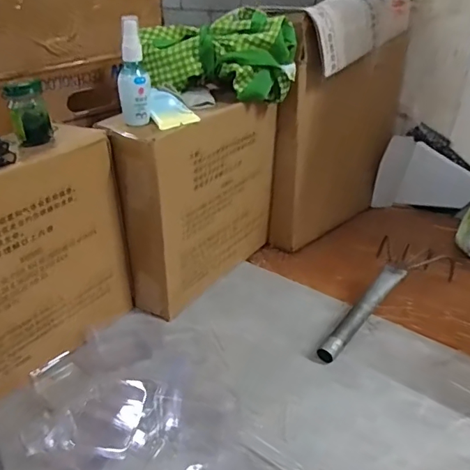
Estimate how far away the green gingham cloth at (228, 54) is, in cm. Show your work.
Edge pixels: (142, 50), (295, 55)
Physical span ~ 21.3 cm
Span in the image = sqrt((295 - 142)**2 + (55 - 50)**2) = 153 px
Focal length ~ 480 px
Depth = focal length * physical span / span in the image = 480 * 21.3 / 153 = 66.8 cm
